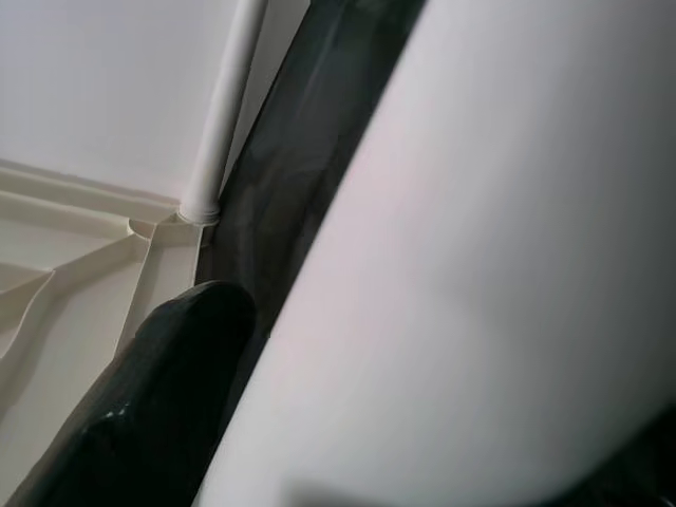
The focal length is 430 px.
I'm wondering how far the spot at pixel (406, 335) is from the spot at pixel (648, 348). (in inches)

Approx. 1.1 in

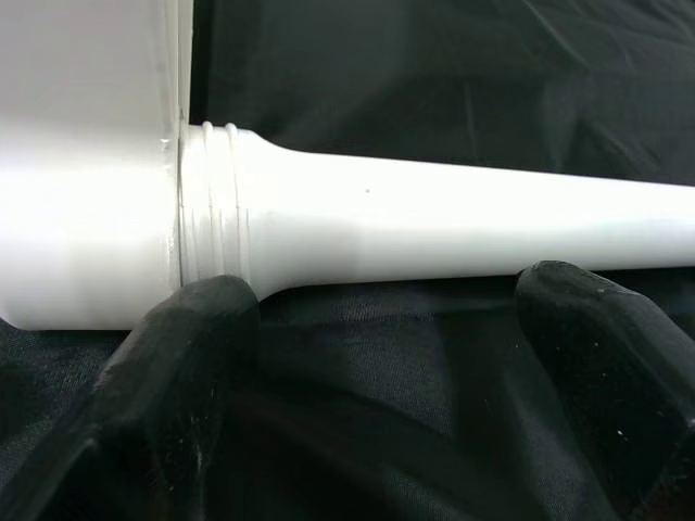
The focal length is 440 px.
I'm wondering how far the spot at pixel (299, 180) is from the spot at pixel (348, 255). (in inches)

Approx. 0.8 in

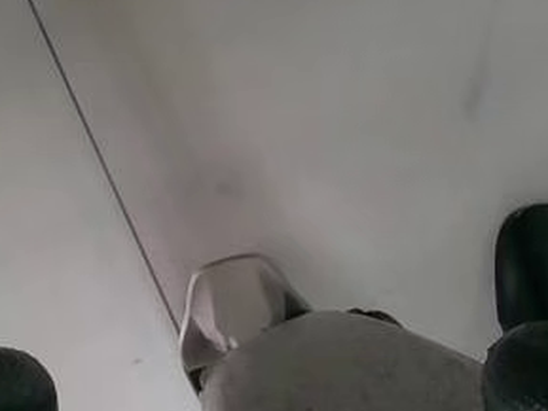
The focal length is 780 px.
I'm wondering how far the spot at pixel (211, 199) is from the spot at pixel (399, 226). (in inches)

Approx. 5.9 in

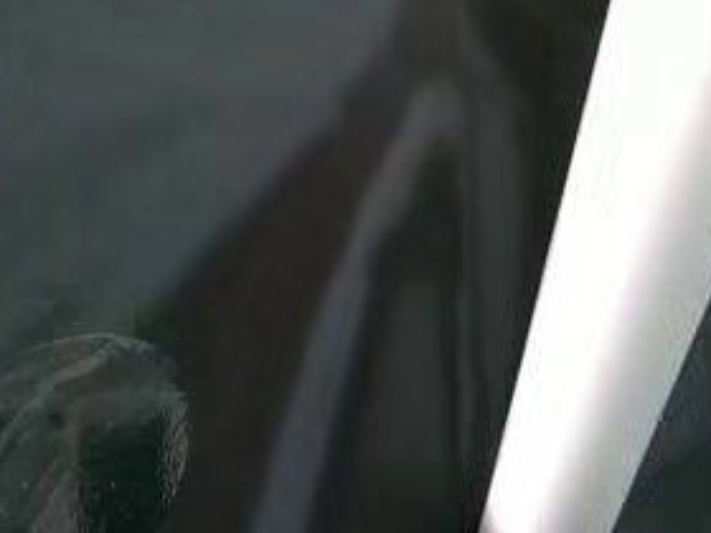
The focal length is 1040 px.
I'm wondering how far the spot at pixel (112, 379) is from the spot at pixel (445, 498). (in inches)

Approx. 5.2 in

